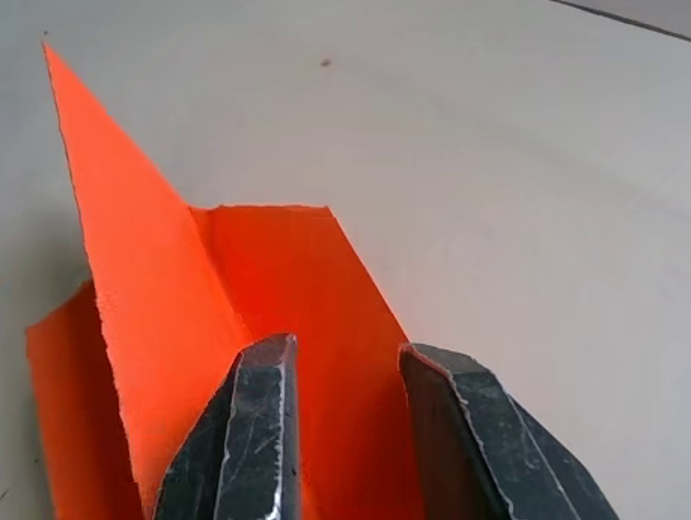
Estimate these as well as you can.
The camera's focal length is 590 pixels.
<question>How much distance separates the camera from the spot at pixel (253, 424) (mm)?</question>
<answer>70 millimeters</answer>
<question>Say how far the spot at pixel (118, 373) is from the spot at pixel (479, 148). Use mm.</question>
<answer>110 millimeters</answer>
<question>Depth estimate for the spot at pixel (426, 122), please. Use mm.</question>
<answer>167 millimeters</answer>
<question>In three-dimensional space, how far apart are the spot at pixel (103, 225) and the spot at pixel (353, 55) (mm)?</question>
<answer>113 millimeters</answer>
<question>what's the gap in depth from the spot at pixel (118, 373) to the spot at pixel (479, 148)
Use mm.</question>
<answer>72 millimeters</answer>
